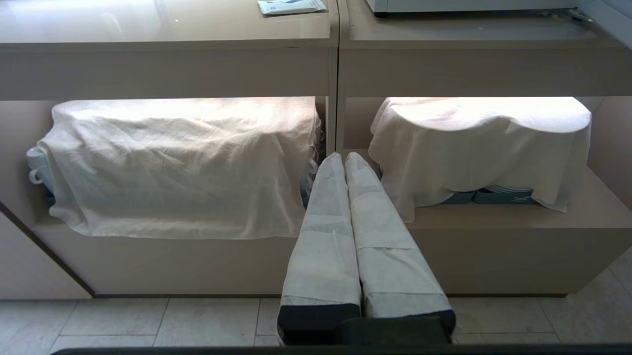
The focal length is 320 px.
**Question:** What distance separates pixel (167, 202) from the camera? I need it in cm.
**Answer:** 87.0 cm

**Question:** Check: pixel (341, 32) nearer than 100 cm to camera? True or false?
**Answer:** true

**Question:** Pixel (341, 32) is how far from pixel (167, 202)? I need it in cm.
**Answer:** 64.6 cm

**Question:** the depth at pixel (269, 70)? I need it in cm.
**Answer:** 54.8 cm

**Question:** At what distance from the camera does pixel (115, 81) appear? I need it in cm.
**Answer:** 55.5 cm

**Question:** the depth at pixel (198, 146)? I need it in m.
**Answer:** 0.825 m

